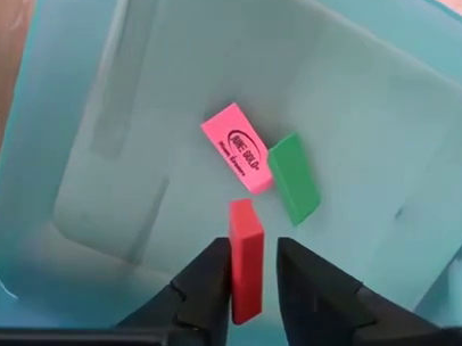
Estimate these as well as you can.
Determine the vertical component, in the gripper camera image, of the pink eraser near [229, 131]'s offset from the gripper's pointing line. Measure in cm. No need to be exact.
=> 2 cm up
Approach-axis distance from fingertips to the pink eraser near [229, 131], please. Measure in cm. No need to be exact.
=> approx. 9 cm
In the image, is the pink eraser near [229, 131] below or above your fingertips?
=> above
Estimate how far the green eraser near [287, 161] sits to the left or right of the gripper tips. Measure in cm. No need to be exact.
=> 2 cm to the right
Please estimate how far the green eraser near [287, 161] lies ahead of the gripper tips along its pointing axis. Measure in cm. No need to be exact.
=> approx. 9 cm
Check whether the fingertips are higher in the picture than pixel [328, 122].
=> no
